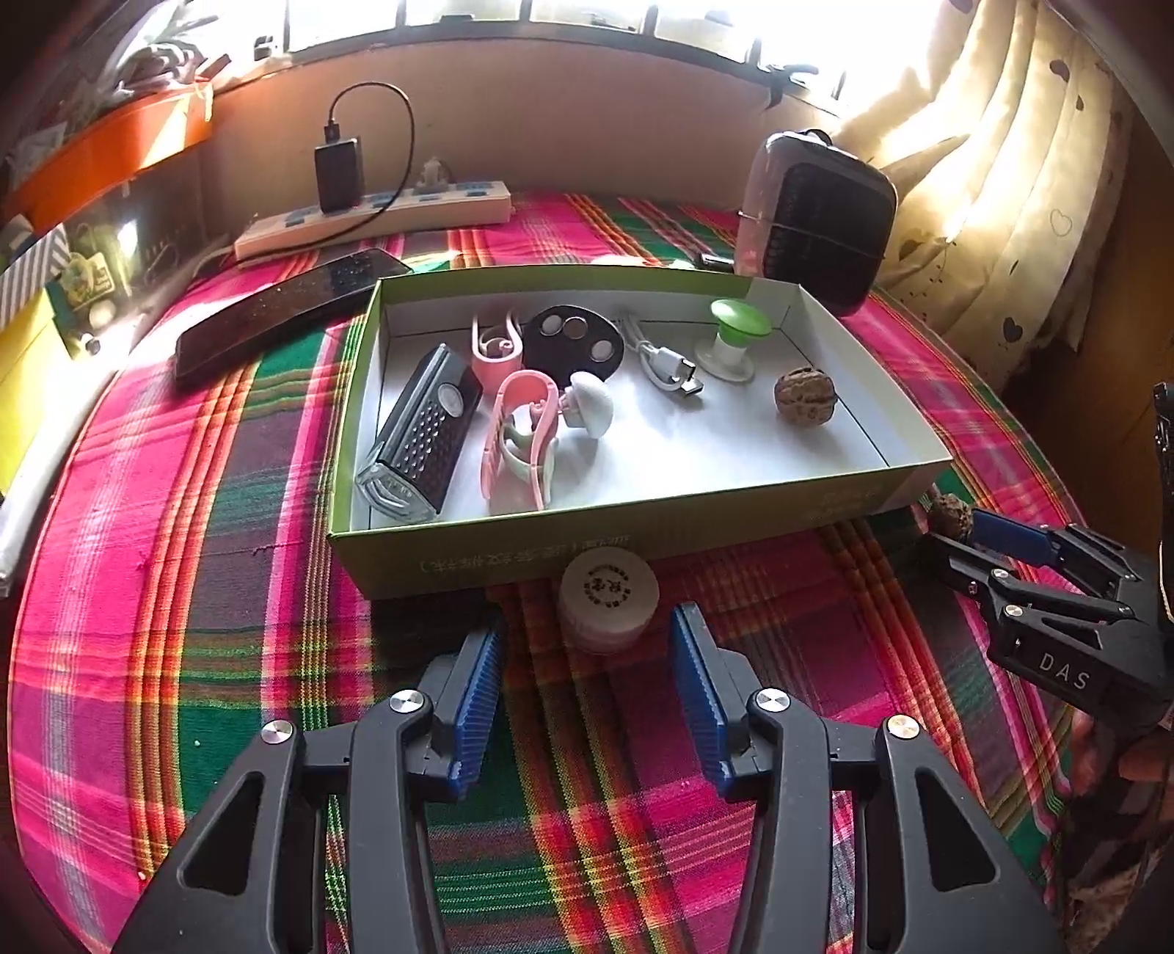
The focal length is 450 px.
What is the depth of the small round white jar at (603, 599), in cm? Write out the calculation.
Physical size ≈ 2.6 cm
Edges: (558, 592), (656, 608)
Size in the image = √((656 − 558)² + (608 − 592)²) = 99 px
Depth = focal length × physical size / size in the image = 450 × 2.6 / 99 = 11.8 cm
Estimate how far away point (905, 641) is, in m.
0.14
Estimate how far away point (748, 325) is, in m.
0.19
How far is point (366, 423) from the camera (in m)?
0.15
